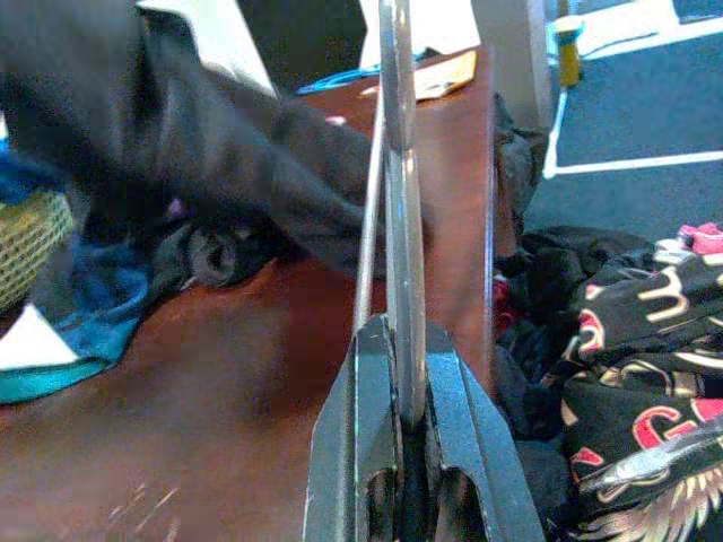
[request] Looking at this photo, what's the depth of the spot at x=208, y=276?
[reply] Approx. 13.4 inches
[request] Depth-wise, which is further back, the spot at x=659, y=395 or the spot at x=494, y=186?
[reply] The spot at x=494, y=186
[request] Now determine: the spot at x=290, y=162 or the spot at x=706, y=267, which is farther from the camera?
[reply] The spot at x=706, y=267
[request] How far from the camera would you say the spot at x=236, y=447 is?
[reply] Approx. 8.8 inches
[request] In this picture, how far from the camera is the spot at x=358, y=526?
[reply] Approx. 2.4 inches
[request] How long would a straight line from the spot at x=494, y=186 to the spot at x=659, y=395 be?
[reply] Approx. 6.9 inches
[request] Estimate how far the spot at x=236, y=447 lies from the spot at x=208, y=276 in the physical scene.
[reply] Approx. 5.9 inches
